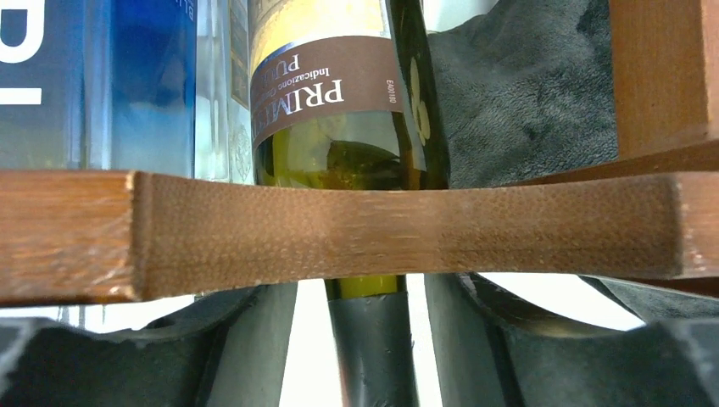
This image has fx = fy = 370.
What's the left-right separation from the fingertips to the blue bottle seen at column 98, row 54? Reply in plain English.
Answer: Relative to the jaws, the side-to-side position of the blue bottle seen at column 98, row 54 is 7.2 centimeters to the left.
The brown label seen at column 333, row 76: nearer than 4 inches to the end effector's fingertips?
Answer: yes
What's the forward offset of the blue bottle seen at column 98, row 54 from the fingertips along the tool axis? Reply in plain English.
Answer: Along the gripper's pointing direction, the blue bottle seen at column 98, row 54 lies ahead of the fingertips by 1.7 centimeters.
